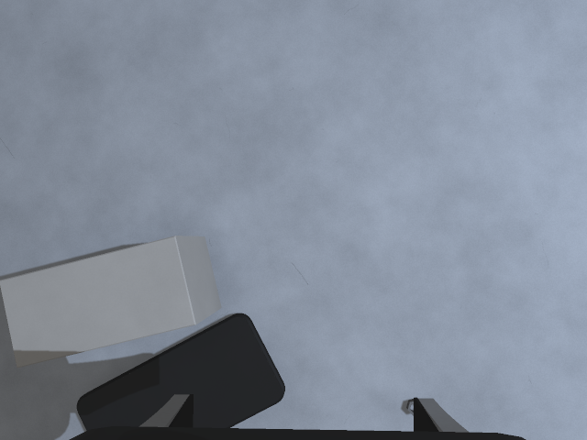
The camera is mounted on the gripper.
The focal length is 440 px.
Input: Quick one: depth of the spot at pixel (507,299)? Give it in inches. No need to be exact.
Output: It's 12 inches away.
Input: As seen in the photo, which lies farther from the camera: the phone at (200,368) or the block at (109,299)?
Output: That would be the phone.
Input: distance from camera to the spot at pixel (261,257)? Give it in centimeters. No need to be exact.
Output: Roughly 32 centimeters.
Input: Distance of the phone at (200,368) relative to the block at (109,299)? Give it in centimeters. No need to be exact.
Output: 9 centimeters
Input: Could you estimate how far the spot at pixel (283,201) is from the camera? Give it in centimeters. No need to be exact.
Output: That's 32 centimeters.
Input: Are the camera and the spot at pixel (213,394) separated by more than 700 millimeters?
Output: no
